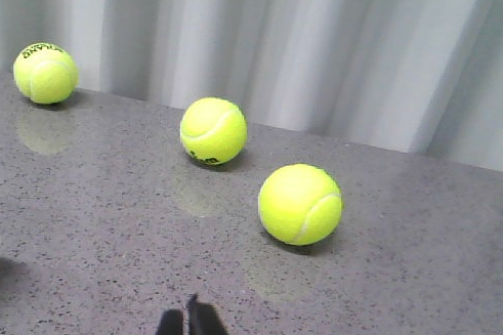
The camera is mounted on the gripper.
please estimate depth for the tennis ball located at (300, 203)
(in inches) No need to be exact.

About 15 inches from the camera.

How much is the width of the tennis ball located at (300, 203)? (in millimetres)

Looks like 65 millimetres.

